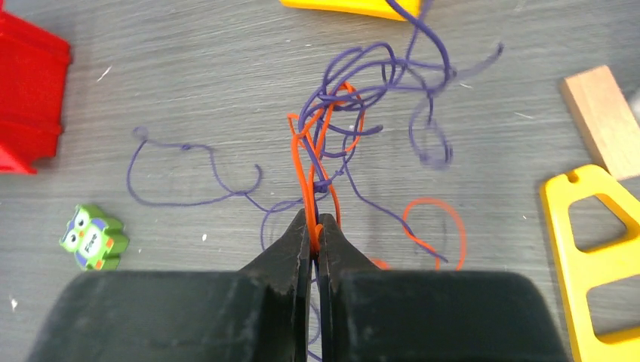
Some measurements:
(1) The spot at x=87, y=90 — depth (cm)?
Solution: About 39 cm from the camera.
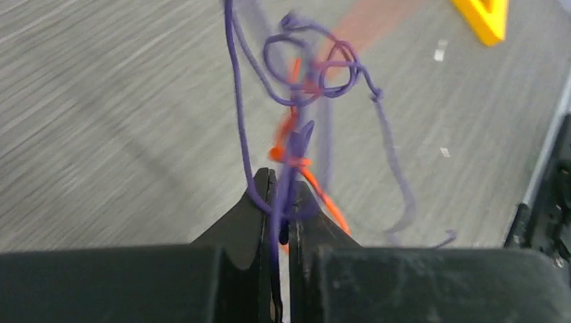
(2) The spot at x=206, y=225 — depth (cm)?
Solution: About 20 cm from the camera.
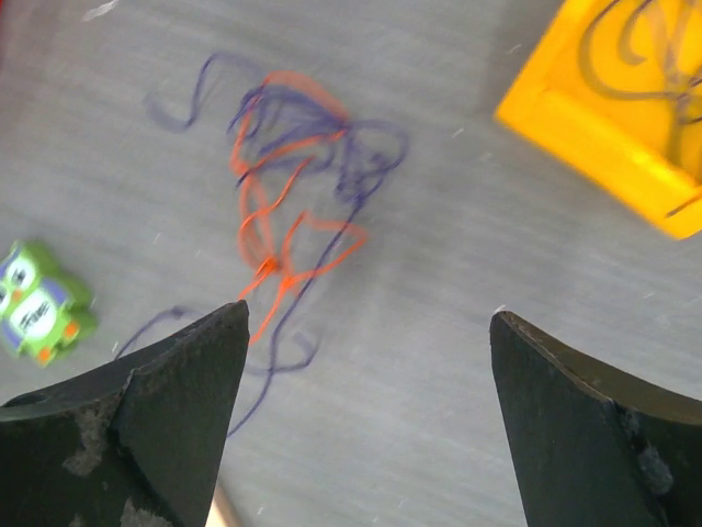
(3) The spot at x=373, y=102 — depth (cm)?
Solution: About 28 cm from the camera.
